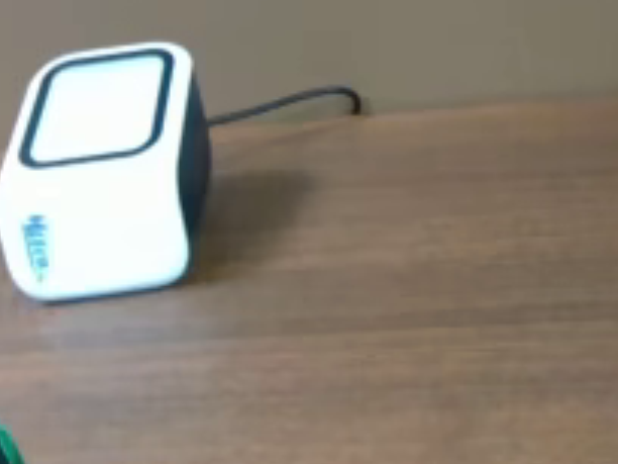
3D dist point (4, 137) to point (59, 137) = 213 millimetres
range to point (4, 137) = 715 millimetres
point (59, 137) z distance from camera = 520 millimetres
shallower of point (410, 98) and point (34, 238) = point (34, 238)
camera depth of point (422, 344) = 431 millimetres
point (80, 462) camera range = 413 millimetres
